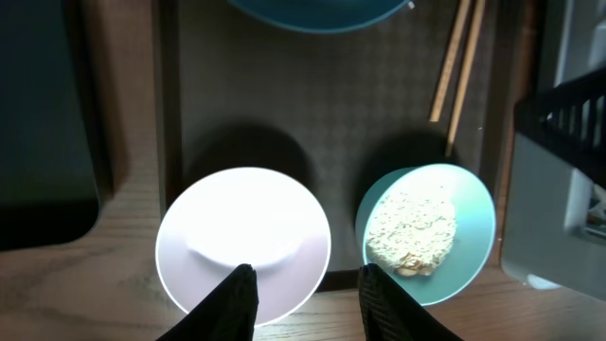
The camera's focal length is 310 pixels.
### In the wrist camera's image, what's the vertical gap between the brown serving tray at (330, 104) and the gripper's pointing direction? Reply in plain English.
Jog 0.9 cm up.

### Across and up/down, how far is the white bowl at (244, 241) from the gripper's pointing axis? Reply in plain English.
Move 5.0 cm to the left and 9.4 cm down.

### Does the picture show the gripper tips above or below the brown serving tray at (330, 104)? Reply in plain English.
The gripper tips appear below the brown serving tray at (330, 104) in the picture.

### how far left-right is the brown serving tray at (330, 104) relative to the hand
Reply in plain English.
Just about 2.1 cm to the right.

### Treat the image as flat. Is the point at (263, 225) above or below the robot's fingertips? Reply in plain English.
In the image, the point at (263, 225) is above the robot's fingertips.

